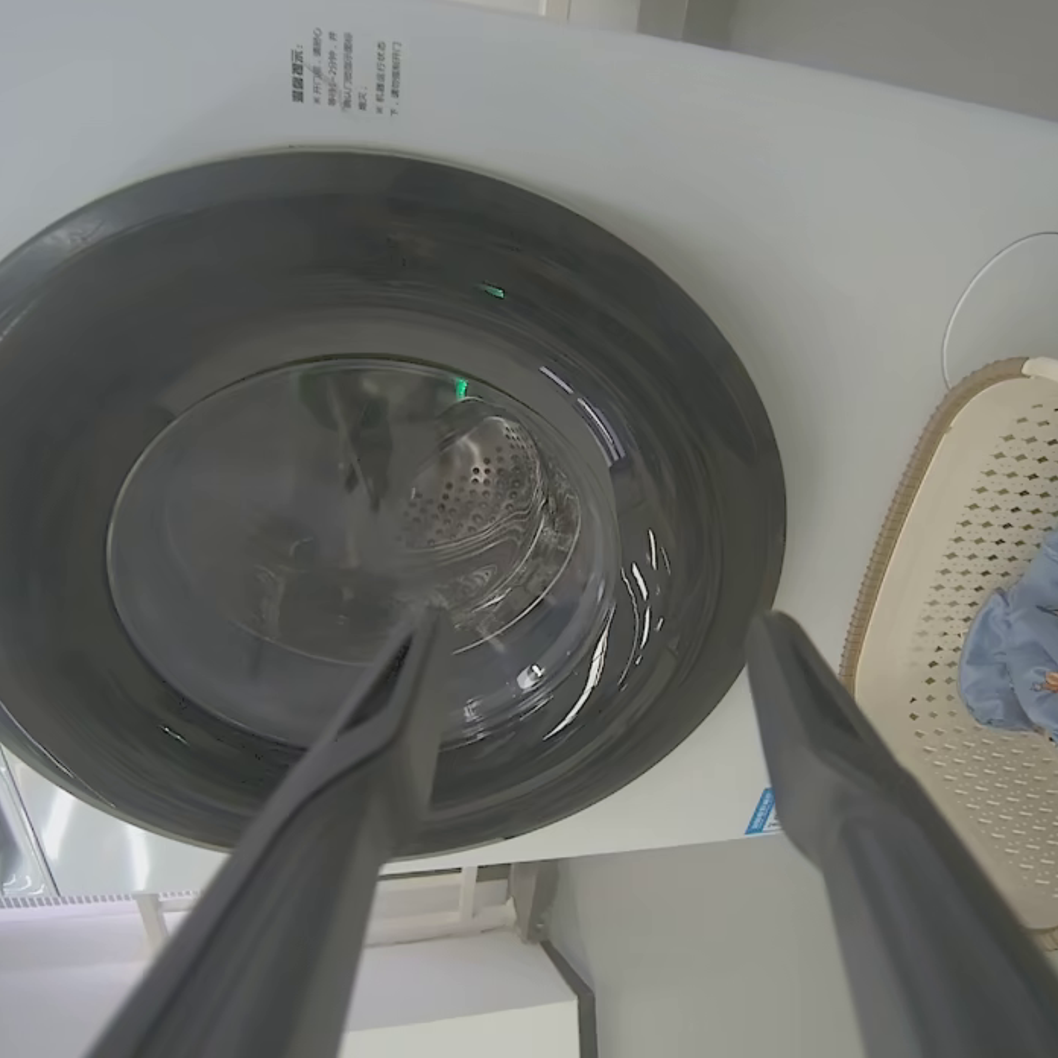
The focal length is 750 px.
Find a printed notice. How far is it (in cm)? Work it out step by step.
Pixel: (347, 67)
Opposite edges: (291, 65), (402, 77)
Size in the image = √((402 − 291)² + (77 − 65)²) = 112 px
True size ≈ 4.7 cm
Depth = focal length × true size ÷ size in the image = 750 × 4.7 ÷ 112 = 31.5 cm
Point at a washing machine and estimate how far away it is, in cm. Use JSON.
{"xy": [219, 307], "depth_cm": 32.9}
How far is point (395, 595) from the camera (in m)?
0.508
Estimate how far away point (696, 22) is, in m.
1.010
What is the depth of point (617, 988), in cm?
151.6
